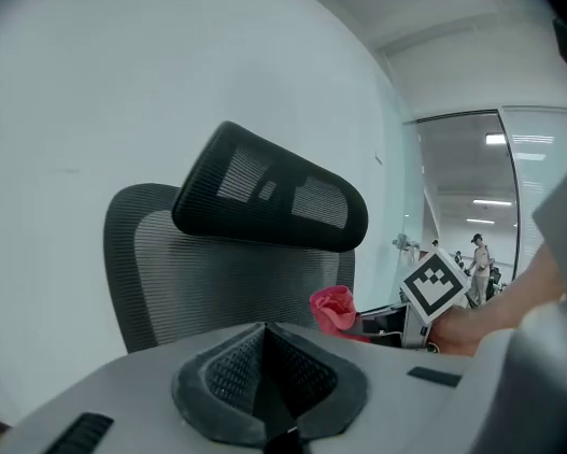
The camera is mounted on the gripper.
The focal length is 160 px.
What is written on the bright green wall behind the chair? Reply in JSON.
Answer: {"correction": "The wall behind the chair is plain and whitish, not bright green, and no writing is visible on it."}
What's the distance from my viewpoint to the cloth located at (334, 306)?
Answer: 236 mm
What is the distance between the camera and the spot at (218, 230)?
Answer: 197 mm
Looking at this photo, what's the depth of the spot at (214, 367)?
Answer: 52 mm
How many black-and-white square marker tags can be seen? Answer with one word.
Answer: One
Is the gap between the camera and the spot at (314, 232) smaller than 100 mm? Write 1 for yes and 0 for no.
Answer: 0
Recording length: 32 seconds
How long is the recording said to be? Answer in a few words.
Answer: 32 seconds
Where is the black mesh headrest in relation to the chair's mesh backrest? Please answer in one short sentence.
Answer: The headrest is at the top of the backrest, partly in front of it.
